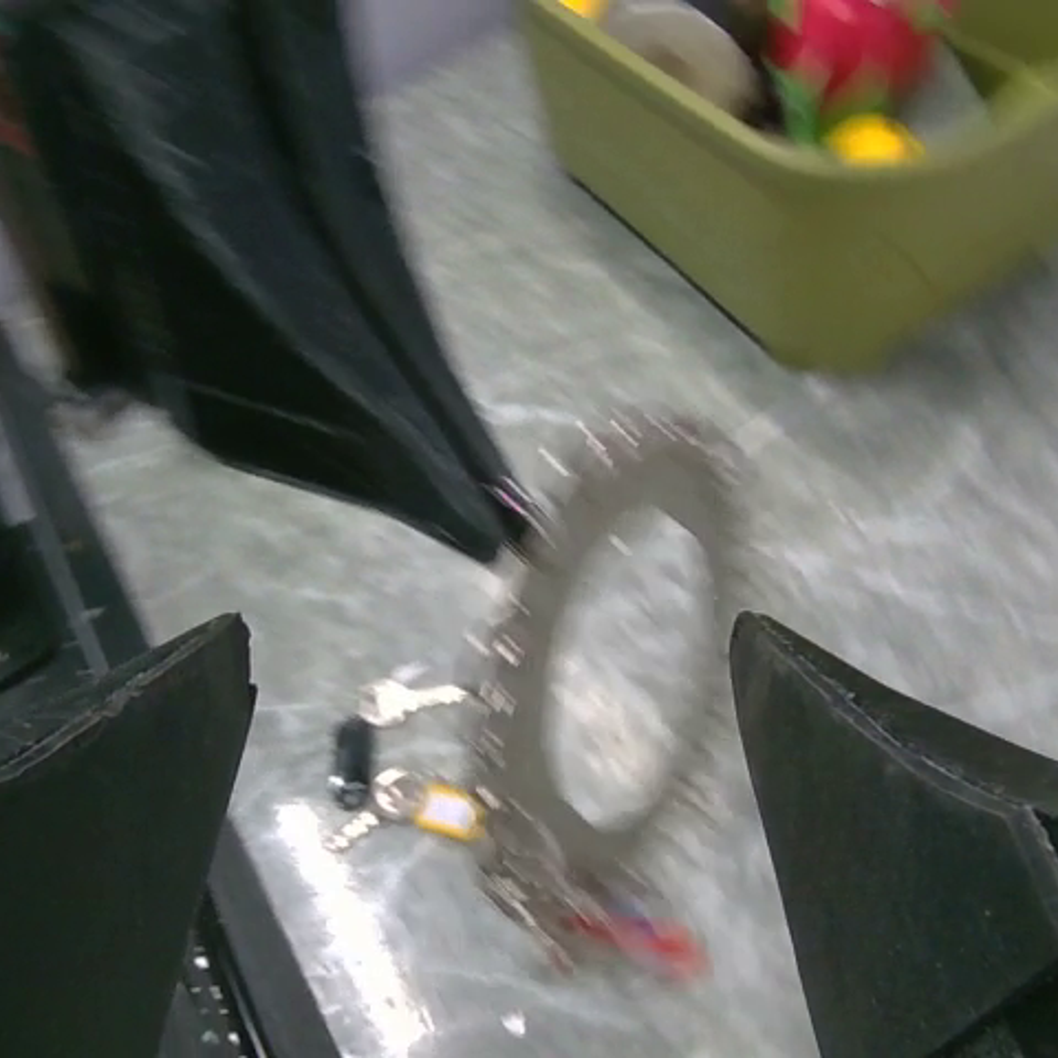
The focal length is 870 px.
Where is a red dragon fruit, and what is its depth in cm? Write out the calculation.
Position in the image: (843, 56)
Opposite edges: (772, 71), (926, 71)
Size in pixels = 926 − 772 = 154 px
Actual size ≈ 9.3 cm
Depth = focal length × actual size ÷ size in pixels = 870 × 9.3 ÷ 154 = 52.5 cm
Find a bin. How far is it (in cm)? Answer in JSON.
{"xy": [834, 258], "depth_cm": 43.7}
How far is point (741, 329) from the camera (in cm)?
56.2
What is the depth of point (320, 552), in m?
0.530
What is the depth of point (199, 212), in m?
0.140
